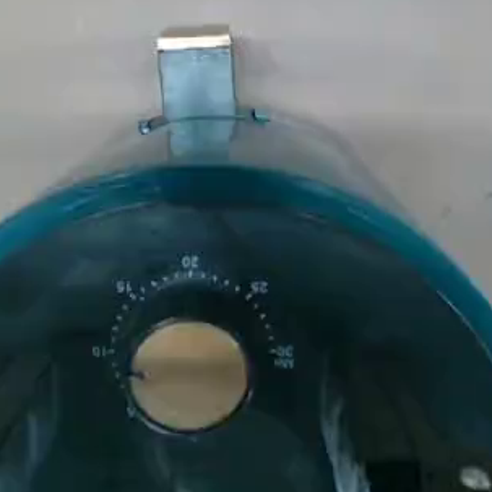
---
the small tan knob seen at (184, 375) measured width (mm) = 30
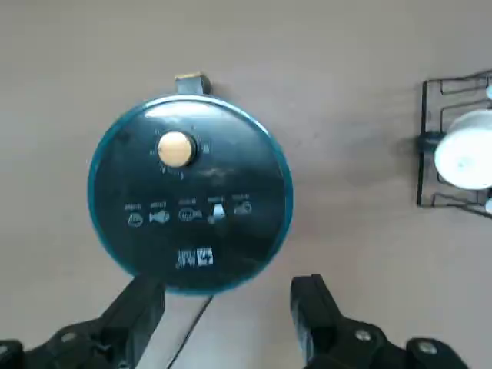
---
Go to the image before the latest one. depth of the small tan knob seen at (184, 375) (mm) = 160
